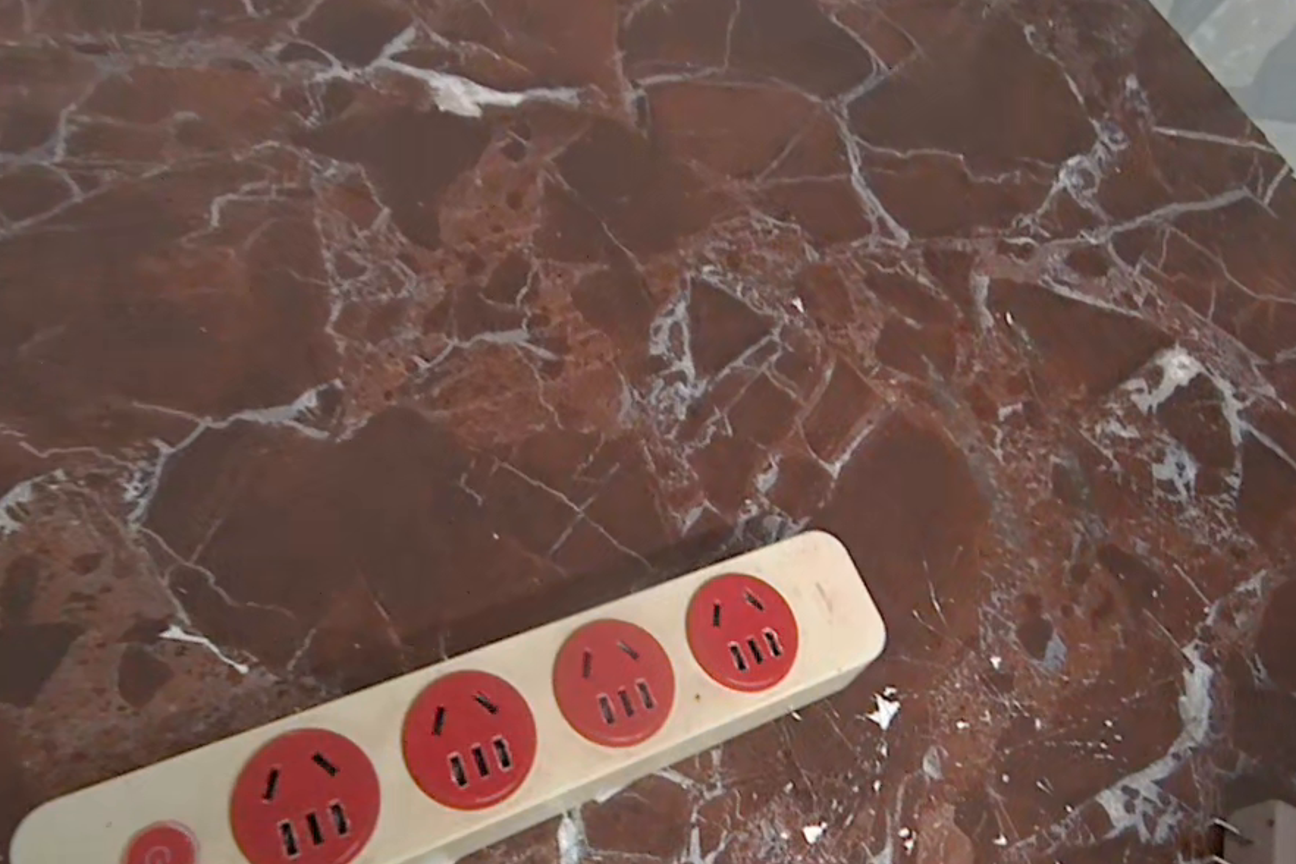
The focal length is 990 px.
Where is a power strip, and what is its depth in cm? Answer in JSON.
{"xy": [446, 754], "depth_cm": 27.0}
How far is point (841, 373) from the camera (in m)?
0.406
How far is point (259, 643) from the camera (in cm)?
30.1
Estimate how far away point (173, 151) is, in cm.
36.9
